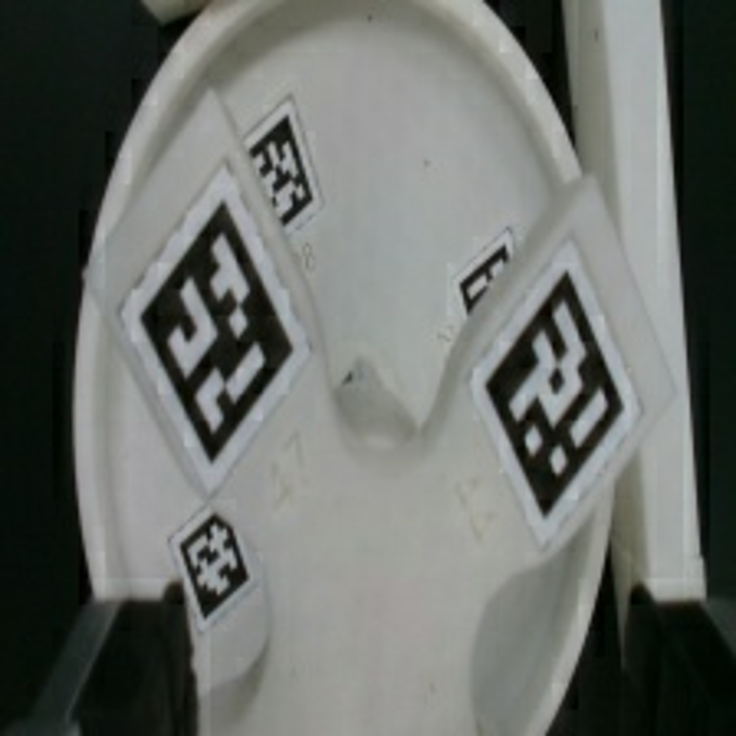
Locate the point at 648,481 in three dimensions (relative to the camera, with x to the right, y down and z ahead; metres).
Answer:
(0.101, 0.025, 0.190)

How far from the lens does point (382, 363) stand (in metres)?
0.206

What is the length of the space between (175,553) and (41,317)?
0.234 ft

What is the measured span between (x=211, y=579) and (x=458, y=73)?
0.147 meters

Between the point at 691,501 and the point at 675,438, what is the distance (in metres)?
0.015

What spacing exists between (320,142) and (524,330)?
0.121 metres

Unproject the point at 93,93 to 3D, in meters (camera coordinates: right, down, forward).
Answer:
(-0.103, -0.056, 0.192)

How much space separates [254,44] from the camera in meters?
0.191

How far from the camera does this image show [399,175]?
201mm

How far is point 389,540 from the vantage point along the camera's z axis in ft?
0.319

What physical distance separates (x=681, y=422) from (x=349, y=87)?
0.139 meters

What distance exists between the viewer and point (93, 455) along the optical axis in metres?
0.193

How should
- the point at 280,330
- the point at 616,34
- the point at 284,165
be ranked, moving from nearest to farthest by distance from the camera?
the point at 280,330 < the point at 616,34 < the point at 284,165

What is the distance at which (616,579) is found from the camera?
220 millimetres

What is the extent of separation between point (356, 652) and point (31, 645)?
177 mm

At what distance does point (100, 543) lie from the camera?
0.640 feet

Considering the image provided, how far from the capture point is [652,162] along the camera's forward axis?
0.585ft

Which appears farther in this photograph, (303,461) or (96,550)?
(96,550)

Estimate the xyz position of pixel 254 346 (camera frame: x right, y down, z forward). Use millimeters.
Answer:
(-21, -2, 94)

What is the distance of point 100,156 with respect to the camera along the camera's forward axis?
19.4cm

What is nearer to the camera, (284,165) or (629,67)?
(629,67)

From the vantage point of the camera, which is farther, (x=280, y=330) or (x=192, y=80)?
(x=192, y=80)

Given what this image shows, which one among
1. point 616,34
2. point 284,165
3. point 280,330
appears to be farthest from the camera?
point 284,165
